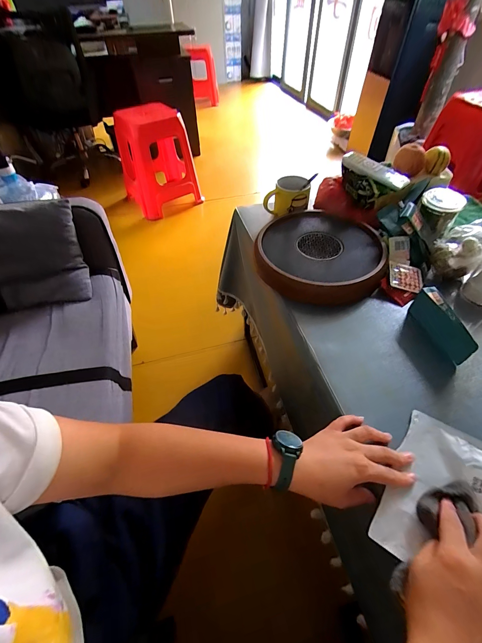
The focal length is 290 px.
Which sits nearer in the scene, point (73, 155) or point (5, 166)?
point (5, 166)

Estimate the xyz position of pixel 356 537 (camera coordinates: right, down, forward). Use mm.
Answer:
(227, 421, 571)

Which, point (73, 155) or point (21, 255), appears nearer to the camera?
point (21, 255)

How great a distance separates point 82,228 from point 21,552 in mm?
901

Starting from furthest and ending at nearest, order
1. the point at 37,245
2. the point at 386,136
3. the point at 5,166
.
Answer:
the point at 386,136, the point at 5,166, the point at 37,245

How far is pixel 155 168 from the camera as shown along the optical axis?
1.92 m

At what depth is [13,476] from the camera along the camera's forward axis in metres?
0.23

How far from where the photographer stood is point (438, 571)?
26.8 cm

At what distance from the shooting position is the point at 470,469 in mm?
353

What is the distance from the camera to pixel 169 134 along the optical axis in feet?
5.46

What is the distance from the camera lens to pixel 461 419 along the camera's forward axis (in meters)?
0.40

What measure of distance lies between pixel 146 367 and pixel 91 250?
470 millimetres

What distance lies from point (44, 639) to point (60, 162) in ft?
8.74

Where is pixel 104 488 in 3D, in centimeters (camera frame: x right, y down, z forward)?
(-14.7, 17.9, 31.3)

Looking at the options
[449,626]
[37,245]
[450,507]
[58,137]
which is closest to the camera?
[449,626]

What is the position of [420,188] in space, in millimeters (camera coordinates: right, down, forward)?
(394, -293, 642)

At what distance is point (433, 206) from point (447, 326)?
0.932ft

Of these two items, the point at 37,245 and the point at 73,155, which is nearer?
the point at 37,245

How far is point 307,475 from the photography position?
1.060 ft

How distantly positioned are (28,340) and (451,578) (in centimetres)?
93.2

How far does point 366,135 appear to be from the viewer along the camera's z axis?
223.2cm

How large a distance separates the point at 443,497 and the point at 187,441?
302mm

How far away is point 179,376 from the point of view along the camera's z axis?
46.12 inches
